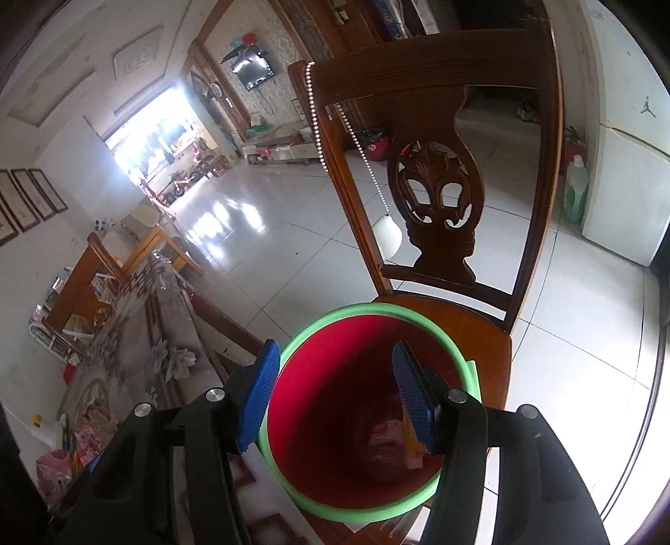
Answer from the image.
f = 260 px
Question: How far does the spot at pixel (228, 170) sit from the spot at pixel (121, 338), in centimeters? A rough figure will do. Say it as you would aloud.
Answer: four hundred fifty-four centimetres

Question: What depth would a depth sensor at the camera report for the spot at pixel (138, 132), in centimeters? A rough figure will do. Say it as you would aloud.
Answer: three hundred six centimetres

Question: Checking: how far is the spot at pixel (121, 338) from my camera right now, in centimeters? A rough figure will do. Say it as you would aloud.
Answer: forty-two centimetres

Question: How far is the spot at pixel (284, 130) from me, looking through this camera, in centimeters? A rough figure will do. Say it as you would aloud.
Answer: two hundred fifty-nine centimetres

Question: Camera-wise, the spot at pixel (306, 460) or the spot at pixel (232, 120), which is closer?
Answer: the spot at pixel (306, 460)

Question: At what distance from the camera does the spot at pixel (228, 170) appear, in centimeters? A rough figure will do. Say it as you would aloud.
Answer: four hundred twelve centimetres

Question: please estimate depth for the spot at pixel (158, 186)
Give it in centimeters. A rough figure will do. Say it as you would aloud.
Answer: three hundred eighty-two centimetres

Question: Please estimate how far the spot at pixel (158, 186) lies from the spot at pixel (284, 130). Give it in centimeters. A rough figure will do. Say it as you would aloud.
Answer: three hundred five centimetres

